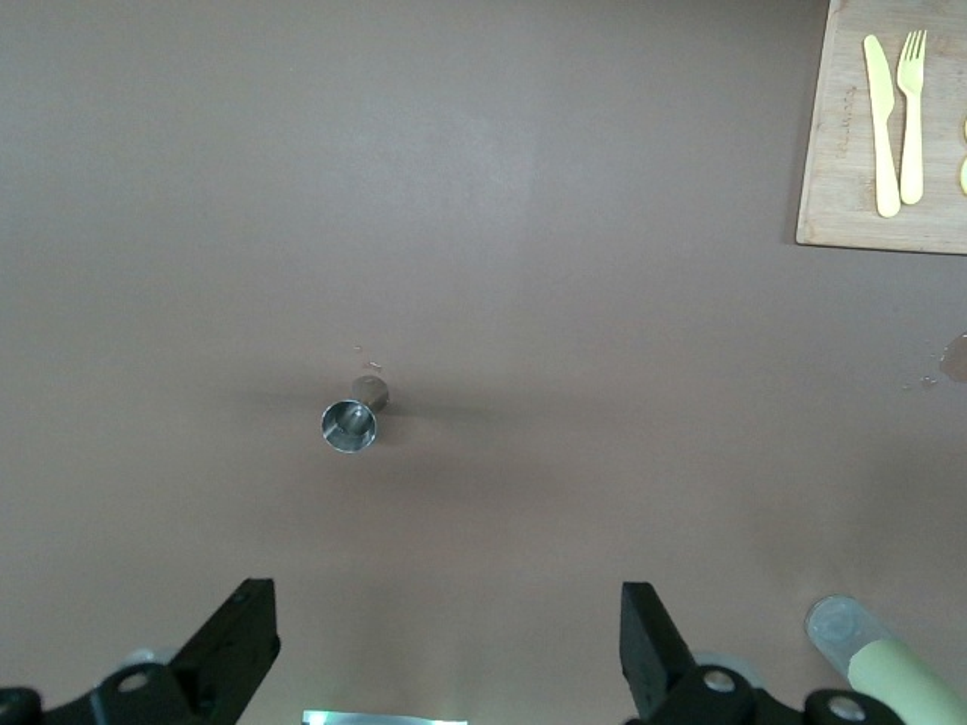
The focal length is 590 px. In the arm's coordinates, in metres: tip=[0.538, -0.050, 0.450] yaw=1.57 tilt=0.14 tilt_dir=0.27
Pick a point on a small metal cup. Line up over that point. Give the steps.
Small metal cup: pixel (349, 425)
Where the gripper would land: (461, 331)
Error right in the picture ≈ -0.102 m
Error up in the picture ≈ -0.066 m
Picture right, in the arm's axes = (cos(yaw), sin(yaw)) = (cos(1.57), sin(1.57)) = (0.001, 1.000)
Picture up, in the arm's axes = (-sin(yaw), cos(yaw)) = (-1.000, 0.001)
Move = error right × picture right + error up × picture up = -0.102 × (0.001, 1.000) + (-0.066) × (-1.000, 0.001) = (0.066, -0.102) m
Target = tip + move = (0.538, -0.050) + (0.066, -0.102) = (0.604, -0.152) m
Distance to move = √(0.066² + (-0.102)²) = 0.121 m
Lined up before moving (within 0.02 m)? 0.121 ≥ 0.02, so no
